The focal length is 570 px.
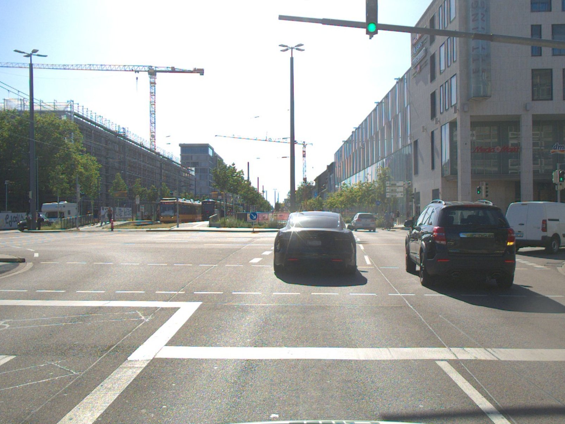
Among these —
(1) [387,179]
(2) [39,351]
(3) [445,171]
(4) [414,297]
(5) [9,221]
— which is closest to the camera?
(2) [39,351]

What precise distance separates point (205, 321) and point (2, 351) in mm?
2618

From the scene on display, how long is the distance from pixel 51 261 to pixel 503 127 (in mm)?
43684

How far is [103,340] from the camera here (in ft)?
22.4

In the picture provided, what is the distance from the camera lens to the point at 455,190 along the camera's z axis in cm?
5277

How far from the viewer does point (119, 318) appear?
8.17 m

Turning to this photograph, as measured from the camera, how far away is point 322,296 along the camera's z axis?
9966 millimetres

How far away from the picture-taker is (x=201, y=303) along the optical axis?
30.8 ft

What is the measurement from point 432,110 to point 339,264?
47149 mm

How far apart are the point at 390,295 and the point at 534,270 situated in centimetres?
672

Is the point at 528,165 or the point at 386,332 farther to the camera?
the point at 528,165

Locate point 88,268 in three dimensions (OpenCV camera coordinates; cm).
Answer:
(-481, 134, 1434)

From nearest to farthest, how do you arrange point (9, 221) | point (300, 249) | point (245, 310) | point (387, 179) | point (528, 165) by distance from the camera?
point (245, 310), point (300, 249), point (528, 165), point (387, 179), point (9, 221)

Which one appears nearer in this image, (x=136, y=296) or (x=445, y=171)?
(x=136, y=296)

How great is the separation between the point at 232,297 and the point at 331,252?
3338 millimetres

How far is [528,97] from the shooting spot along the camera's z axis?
46.6 metres

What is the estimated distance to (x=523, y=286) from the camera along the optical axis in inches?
424

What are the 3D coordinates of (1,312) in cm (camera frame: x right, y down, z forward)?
(-407, 139, 844)

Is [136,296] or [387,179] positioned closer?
[136,296]

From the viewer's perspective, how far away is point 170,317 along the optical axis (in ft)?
26.8

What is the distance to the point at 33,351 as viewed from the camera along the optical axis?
627 cm

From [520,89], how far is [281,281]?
1623 inches

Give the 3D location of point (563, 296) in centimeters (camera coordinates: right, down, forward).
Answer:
(514, 147, 1025)
